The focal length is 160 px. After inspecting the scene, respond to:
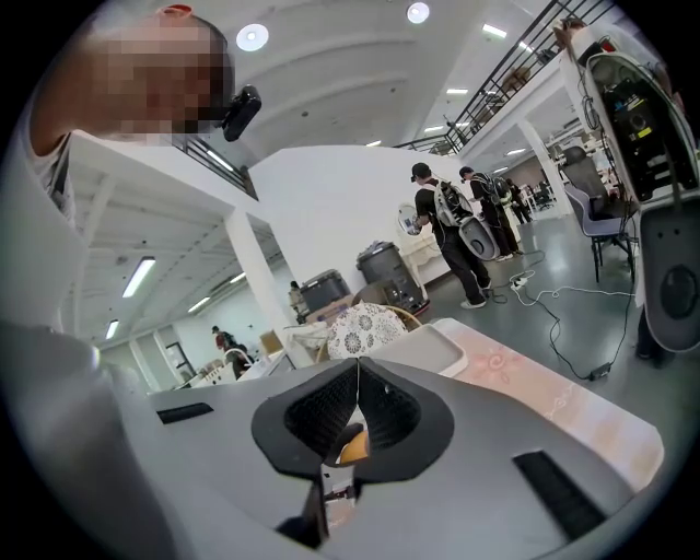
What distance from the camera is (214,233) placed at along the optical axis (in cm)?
214.8

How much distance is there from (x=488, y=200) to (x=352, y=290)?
97.94 inches

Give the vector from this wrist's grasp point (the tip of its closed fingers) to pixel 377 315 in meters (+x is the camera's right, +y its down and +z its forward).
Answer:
(0.119, 0.125, 0.671)

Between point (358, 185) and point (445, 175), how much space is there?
1718mm

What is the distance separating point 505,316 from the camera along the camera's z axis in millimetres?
1112

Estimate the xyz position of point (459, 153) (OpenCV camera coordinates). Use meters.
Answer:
(3.216, -3.818, 3.826)

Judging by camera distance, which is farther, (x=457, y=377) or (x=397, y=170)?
(x=397, y=170)

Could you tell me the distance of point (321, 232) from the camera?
2564mm

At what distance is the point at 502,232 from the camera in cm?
194.3

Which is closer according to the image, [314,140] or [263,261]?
[263,261]

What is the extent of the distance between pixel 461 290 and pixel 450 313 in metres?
0.626

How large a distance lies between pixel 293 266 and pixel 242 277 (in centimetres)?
292.6

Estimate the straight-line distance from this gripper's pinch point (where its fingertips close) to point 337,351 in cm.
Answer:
71.2

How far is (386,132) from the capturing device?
18.379ft

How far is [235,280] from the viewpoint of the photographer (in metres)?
4.305

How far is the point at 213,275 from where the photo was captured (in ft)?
11.995

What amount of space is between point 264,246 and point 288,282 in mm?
1316

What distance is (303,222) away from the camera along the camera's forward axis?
254.5cm

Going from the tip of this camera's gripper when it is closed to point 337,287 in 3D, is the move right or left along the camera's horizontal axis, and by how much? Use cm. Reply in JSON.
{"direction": "left", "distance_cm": 20.1}

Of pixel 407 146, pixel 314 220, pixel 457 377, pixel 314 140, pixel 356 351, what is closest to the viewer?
pixel 457 377

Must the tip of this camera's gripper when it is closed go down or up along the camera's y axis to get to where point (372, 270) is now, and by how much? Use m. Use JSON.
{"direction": "up", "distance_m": 0.145}

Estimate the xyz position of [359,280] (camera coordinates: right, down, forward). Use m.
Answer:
(0.075, 0.033, 2.620)

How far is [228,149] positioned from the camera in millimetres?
2898

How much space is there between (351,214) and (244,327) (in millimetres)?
5086

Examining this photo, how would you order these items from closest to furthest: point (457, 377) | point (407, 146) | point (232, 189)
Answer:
point (457, 377) < point (232, 189) < point (407, 146)

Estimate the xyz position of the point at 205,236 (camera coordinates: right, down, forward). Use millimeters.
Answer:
(-2471, -690, 2142)

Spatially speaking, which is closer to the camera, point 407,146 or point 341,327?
point 341,327
